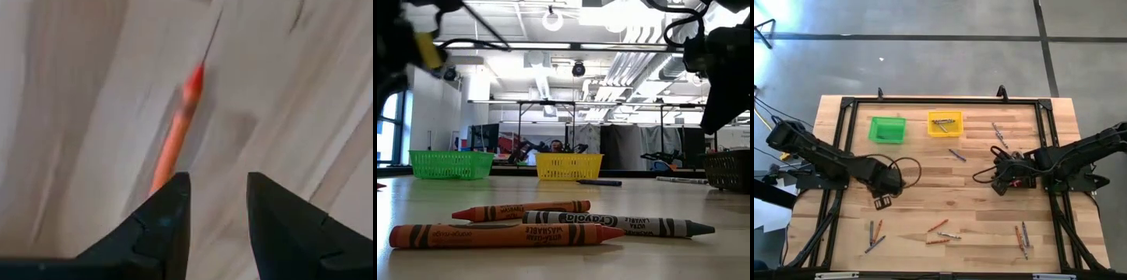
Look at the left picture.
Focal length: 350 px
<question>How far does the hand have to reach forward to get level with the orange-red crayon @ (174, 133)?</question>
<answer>Approximately 6.7 cm</answer>
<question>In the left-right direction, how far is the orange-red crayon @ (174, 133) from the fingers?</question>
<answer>1.8 cm left</answer>
